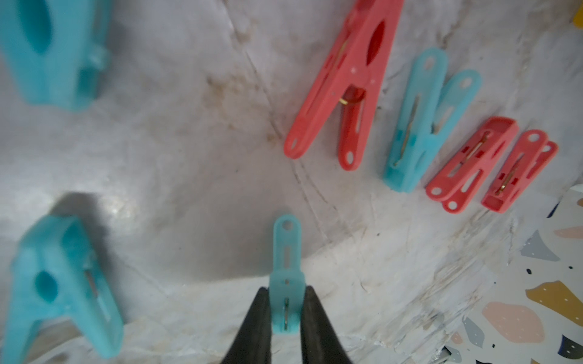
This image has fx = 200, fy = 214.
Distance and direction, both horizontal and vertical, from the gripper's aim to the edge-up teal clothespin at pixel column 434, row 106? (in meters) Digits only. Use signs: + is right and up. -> [0.058, 0.076]
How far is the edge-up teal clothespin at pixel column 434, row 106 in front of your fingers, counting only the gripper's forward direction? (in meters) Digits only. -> 0.024
